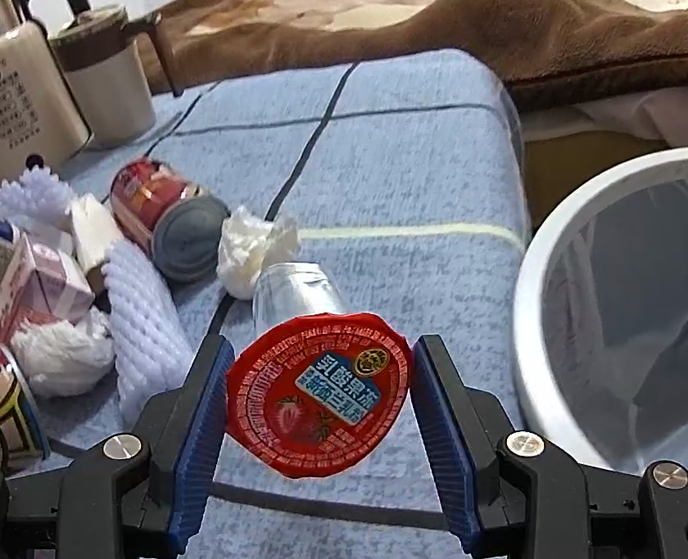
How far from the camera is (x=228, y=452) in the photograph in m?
0.19

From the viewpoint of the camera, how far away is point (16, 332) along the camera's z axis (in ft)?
0.65

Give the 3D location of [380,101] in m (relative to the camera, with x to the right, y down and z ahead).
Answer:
(0.031, -0.147, 0.403)

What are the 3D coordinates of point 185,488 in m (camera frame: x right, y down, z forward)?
(-0.025, 0.035, 0.075)

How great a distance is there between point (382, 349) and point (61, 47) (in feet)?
1.51

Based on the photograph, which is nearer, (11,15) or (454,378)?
(454,378)

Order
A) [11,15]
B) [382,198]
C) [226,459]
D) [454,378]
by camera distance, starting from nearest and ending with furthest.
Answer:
[454,378]
[226,459]
[382,198]
[11,15]

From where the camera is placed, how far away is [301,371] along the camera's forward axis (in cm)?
11.2

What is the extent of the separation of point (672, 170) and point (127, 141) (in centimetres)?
48.1

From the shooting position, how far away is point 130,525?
0.214ft

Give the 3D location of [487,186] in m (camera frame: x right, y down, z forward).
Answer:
(0.085, -0.054, 0.286)

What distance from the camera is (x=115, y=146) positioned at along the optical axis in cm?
47.3

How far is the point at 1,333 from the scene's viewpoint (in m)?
0.21

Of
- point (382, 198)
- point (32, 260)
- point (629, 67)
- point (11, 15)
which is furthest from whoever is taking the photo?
point (629, 67)

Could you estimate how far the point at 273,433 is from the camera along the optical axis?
4.59 inches

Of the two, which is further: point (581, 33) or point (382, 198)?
point (581, 33)

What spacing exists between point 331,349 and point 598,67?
0.55 m

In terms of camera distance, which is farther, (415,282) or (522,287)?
(415,282)

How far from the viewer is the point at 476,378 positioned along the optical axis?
0.637 ft

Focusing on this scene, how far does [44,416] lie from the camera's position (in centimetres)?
21.7

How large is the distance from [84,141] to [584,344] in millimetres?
528

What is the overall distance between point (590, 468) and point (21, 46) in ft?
1.82

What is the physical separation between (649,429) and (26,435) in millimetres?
358
